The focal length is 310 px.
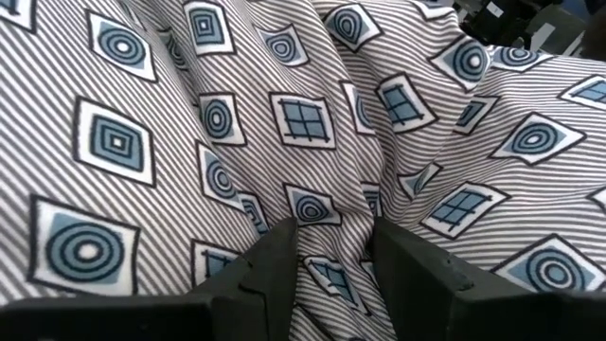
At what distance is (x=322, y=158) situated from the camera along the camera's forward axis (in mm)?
102

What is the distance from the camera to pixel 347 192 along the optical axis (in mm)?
102

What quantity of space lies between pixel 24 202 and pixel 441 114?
11.6cm

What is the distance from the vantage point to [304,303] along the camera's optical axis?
94mm

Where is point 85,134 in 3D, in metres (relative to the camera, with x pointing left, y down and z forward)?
(0.053, -0.009, 0.074)

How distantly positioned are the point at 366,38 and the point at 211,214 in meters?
0.08

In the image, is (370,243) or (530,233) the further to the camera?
(370,243)

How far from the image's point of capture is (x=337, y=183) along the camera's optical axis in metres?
0.10

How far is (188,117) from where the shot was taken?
3.76 inches

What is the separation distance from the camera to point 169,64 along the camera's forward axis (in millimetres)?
100

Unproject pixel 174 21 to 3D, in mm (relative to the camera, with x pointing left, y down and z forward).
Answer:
(44, -52, 103)

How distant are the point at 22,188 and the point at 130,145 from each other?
0.077ft

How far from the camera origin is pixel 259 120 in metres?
0.10

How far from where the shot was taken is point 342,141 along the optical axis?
0.10 metres

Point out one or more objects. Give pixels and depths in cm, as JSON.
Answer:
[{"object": "cloth", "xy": [333, 236], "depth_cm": 10.3}]

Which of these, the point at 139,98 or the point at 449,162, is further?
the point at 449,162

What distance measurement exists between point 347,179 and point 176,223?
54mm
